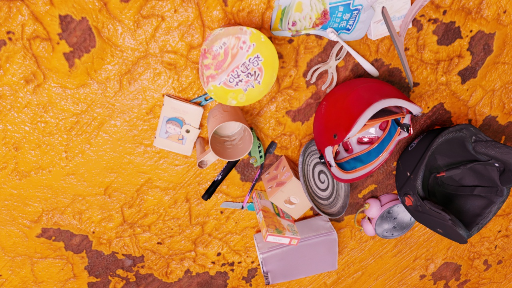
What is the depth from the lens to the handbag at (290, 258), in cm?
93.2
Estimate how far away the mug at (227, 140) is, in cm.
73.4
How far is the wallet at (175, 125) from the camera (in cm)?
74.6
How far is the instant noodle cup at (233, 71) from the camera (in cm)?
66.3
